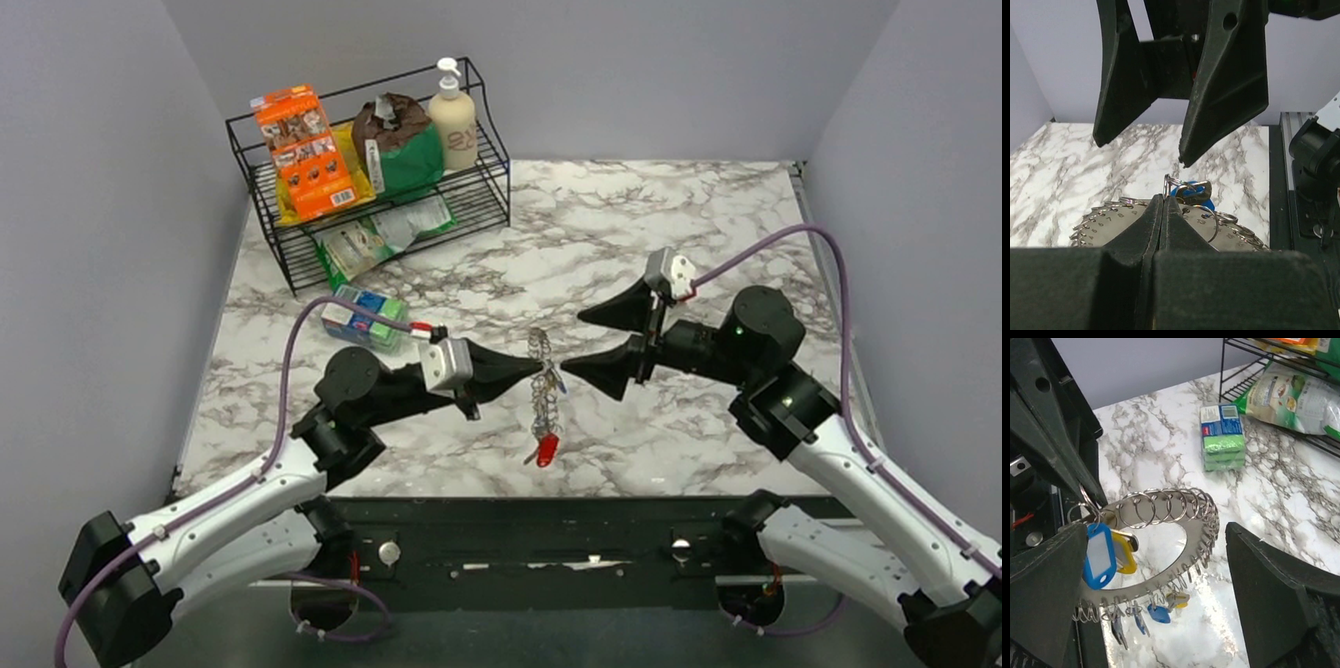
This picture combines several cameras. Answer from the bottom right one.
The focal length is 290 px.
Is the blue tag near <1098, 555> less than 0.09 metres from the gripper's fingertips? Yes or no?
yes
